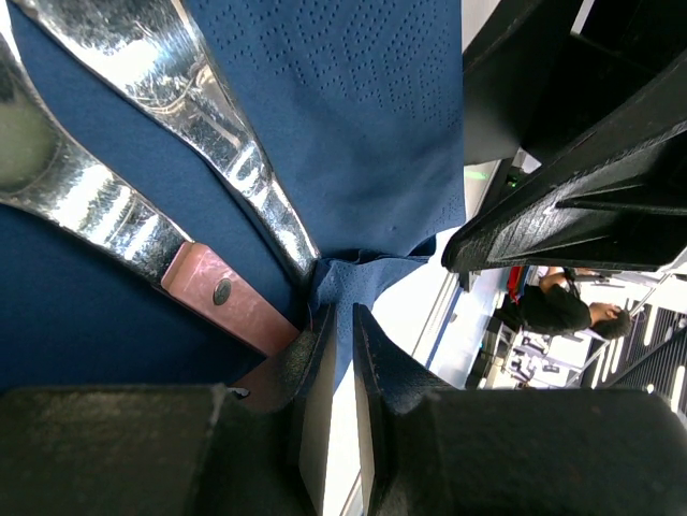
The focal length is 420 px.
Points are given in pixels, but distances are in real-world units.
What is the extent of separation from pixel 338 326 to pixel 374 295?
28 mm

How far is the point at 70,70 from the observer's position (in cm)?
6.5

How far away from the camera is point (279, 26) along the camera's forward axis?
0.304ft

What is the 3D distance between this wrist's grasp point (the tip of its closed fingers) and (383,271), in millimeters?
42

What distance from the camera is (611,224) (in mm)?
134

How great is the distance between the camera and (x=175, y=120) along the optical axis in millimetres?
83

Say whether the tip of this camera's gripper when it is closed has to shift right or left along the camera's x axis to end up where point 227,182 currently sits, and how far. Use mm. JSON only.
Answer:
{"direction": "left", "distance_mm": 24}

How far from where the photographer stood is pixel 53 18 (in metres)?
0.061

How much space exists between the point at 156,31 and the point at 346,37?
4.8 centimetres

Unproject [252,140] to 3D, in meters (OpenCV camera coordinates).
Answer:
(-0.020, -0.033, 0.103)

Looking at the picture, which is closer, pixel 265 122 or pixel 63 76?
pixel 63 76

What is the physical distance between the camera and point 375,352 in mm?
97

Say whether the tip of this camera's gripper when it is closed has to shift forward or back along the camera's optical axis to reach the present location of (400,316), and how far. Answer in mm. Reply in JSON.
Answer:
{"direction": "forward", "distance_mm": 123}

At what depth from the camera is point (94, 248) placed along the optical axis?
7.9 centimetres

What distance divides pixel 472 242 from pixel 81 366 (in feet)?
0.343

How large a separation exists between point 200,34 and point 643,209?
0.130 metres

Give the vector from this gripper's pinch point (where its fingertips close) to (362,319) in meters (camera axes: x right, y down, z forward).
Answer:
(0.011, -0.003, -0.024)

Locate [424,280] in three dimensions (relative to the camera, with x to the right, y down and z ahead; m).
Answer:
(0.066, 0.006, 0.297)

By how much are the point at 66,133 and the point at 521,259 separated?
0.126 m

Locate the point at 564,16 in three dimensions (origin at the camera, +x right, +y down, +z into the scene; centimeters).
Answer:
(8.1, -8.8, 13.8)

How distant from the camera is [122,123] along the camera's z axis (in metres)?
0.075

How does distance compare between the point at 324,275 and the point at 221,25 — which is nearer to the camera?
the point at 221,25

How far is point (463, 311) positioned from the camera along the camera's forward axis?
1.569 feet

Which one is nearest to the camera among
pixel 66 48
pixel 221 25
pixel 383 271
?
pixel 66 48

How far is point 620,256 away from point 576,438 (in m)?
0.143

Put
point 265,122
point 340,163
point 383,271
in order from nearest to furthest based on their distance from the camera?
1. point 265,122
2. point 340,163
3. point 383,271

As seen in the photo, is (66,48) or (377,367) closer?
(66,48)
